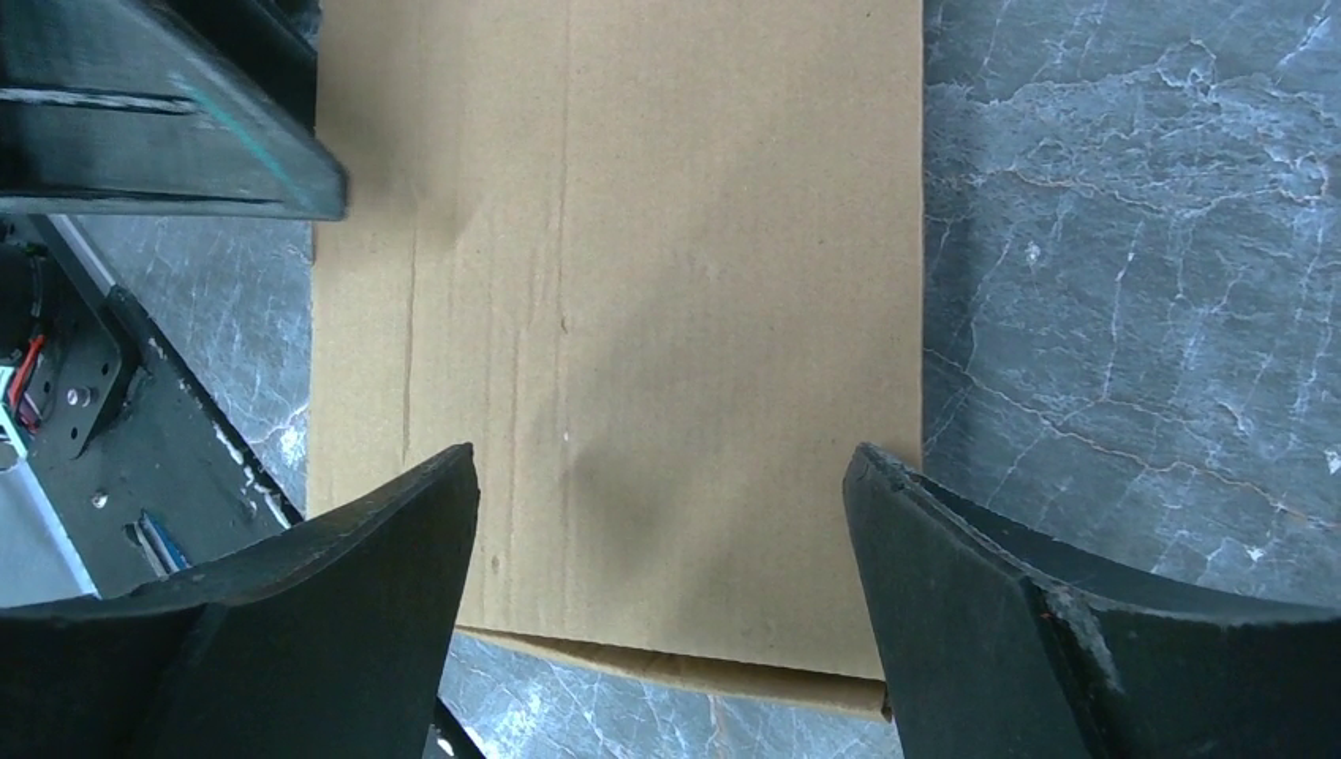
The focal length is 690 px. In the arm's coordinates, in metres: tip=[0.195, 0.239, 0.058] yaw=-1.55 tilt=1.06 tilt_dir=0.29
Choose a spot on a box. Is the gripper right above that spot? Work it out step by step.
Box: at (617, 269)
Going straight down, the gripper lands at: (688, 457)
Error right in the image ≈ -0.017 m
Error up in the image ≈ 0.047 m
Image right, in the arm's axes = (cos(yaw), sin(yaw)) = (cos(-1.55), sin(-1.55)) = (0.021, -1.000)
Image up, in the arm's axes = (-sin(yaw), cos(yaw)) = (1.000, 0.021)
Move = error right × image right + error up × image up = -0.017 × (0.021, -1.000) + 0.047 × (1.000, 0.021) = (0.047, 0.018) m
New position = tip + move = (0.195, 0.239) + (0.047, 0.018) = (0.242, 0.257) m
Distance to move = √(0.047² + 0.018²) = 0.050 m
Lined up (within 0.02 m)? 0.050 ≥ 0.02, so no
